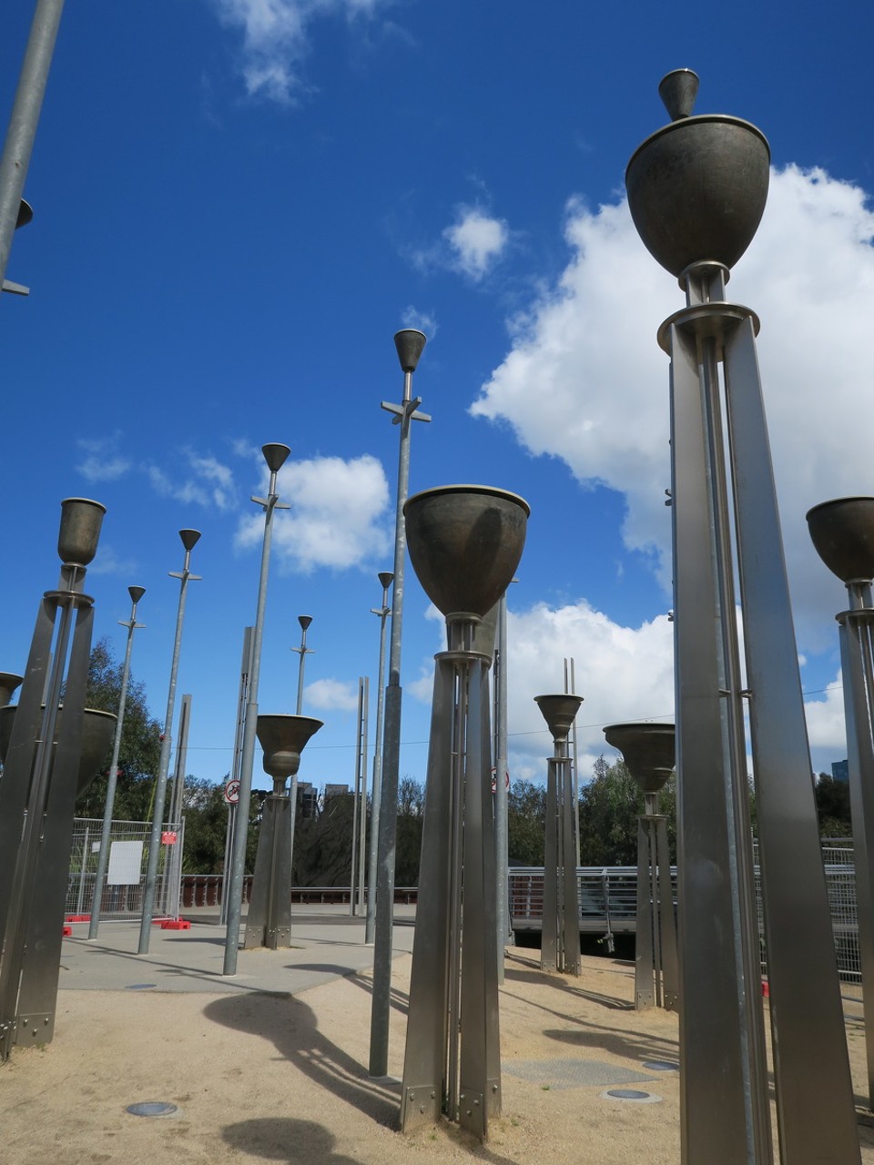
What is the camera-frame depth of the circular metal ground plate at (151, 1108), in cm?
653.1
